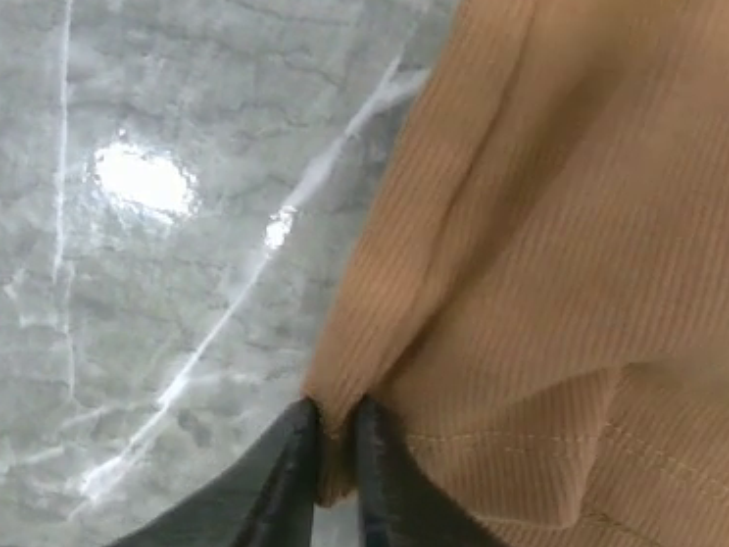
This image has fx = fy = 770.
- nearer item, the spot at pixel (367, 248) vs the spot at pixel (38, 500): the spot at pixel (367, 248)
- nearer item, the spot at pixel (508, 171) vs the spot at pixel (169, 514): the spot at pixel (169, 514)
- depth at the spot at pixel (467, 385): 13.4 centimeters
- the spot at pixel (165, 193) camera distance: 14.3 centimeters
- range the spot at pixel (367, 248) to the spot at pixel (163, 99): 4.5 centimeters
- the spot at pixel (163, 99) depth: 13.9 centimeters
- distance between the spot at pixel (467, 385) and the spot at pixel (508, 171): 3.7 centimeters
